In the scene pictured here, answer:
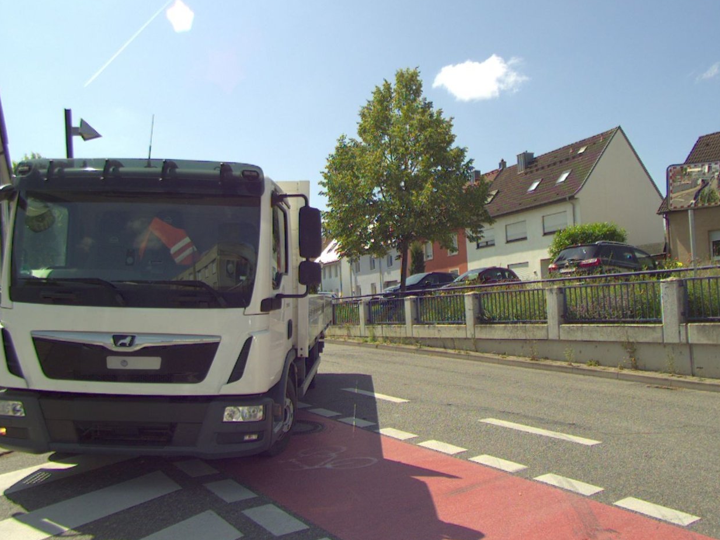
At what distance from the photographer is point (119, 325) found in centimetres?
452

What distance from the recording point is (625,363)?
38.1 ft

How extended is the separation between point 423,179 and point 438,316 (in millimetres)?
5630

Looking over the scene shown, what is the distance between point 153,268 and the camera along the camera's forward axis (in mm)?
5671

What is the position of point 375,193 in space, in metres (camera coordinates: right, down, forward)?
(0.56, -2.75, 21.85)

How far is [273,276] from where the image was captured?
466cm

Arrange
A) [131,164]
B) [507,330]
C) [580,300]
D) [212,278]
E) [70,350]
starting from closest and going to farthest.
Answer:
[70,350] → [131,164] → [212,278] → [580,300] → [507,330]

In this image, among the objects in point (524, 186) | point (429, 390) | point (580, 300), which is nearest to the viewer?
point (429, 390)

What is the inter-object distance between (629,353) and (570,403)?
167 inches

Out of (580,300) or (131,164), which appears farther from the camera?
(580,300)

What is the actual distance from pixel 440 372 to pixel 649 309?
4.35 metres

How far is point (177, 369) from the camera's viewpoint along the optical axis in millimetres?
4695

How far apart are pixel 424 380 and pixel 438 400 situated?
5.62 ft

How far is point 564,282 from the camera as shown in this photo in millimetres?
12891

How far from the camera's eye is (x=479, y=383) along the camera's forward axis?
31.9 ft

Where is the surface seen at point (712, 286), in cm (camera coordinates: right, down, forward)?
(654, 30, 1096)

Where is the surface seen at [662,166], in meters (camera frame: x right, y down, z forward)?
(5.94, -1.94, 11.65)

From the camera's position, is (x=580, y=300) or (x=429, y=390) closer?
(x=429, y=390)

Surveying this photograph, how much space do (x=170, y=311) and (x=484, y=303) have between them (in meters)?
11.5

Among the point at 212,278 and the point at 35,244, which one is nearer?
the point at 35,244

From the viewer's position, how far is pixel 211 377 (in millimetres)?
4530

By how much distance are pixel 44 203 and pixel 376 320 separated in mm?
14753

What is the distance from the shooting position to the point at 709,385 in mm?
10026
